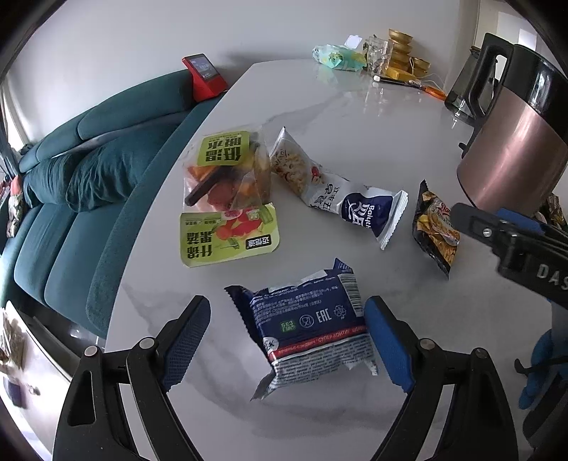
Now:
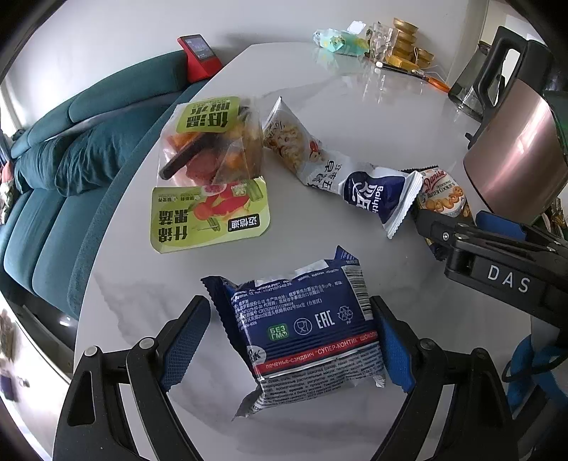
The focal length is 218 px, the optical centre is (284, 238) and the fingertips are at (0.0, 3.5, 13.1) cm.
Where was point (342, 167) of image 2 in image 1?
[339, 189]
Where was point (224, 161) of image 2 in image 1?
[240, 190]
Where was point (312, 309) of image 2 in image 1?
[314, 308]
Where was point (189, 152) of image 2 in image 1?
[209, 182]
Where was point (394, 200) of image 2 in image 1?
[384, 216]
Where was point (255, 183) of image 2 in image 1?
[266, 208]
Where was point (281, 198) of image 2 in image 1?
[288, 218]
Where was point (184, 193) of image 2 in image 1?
[207, 217]
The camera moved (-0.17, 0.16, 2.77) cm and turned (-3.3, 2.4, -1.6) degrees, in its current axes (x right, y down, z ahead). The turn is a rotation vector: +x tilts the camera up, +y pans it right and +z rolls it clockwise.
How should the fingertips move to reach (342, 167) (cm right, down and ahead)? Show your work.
Same point in image 1: (339, 189)
Lens distortion: too large to triangulate
Depth by eye: about 15.0 cm
Right of the camera: about 4.2 cm
Down from the camera: about -5.3 cm
Offset = (right, down, depth) - fingertips = (4.2, -5.3, 15.0) - (0.0, 3.5, 13.1) = (4.2, -8.8, 1.9) cm
Between the fingers? no
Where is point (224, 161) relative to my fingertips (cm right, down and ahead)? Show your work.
Same point in image 1: (240, 190)
Lens distortion: too large to triangulate
Depth by eye: about 11.9 cm
Right of the camera: about -3.5 cm
Down from the camera: about -4.6 cm
Offset = (right, down, depth) - fingertips = (-3.5, -4.6, 11.9) - (0.0, 3.5, 13.1) = (-3.5, -8.1, -1.2) cm
Between the fingers? no
